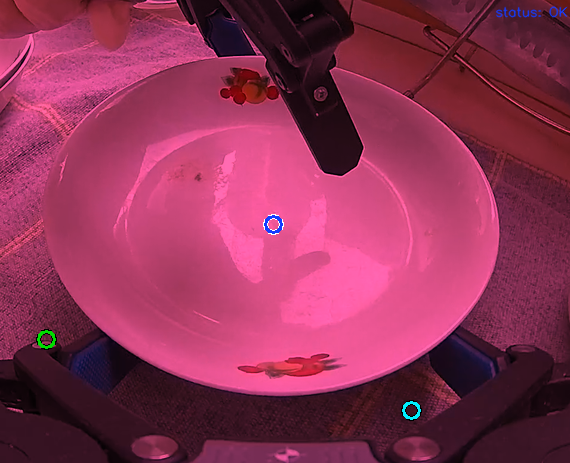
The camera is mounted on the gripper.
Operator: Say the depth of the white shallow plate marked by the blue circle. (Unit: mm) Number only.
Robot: 173
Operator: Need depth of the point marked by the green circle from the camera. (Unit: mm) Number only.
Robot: 147
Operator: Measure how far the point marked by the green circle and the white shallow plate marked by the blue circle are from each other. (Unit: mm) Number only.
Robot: 99
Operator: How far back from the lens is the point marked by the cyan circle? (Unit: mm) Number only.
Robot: 144
